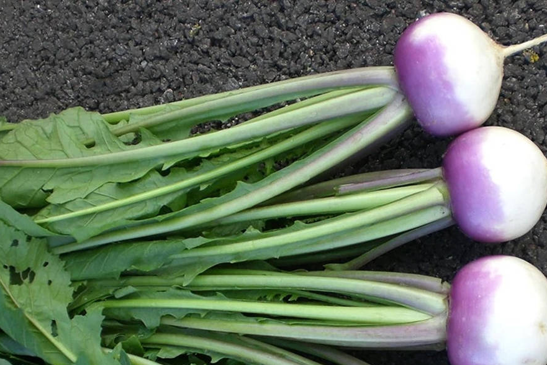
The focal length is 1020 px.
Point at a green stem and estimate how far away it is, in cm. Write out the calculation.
Location: (278, 178)
Edge pixels: (59, 250), (412, 116)
Apparent size = sqrt((412 - 59)**2 + (250 - 116)**2) = 378 px
True size ~ 22.9 cm
Distance = focal length * true size / apparent size = 1020 * 22.9 / 378 = 61.8 cm
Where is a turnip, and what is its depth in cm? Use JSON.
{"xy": [397, 204], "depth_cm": 61.0}
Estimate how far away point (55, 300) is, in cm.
61.8
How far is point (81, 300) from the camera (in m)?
0.644
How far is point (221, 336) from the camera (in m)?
0.648
